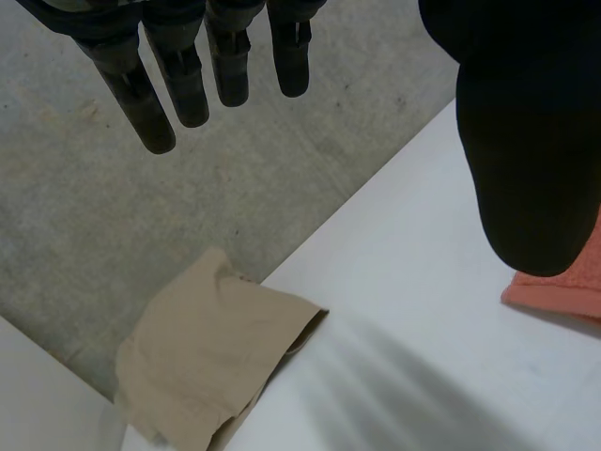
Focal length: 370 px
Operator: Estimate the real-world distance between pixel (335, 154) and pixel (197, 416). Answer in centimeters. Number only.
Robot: 51.5
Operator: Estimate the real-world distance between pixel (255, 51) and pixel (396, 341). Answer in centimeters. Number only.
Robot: 56.1
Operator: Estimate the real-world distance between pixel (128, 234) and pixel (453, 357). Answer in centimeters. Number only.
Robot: 54.6
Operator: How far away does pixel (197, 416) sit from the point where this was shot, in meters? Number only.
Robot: 0.368
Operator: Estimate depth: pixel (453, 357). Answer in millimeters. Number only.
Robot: 269
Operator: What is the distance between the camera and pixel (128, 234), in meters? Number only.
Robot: 0.624
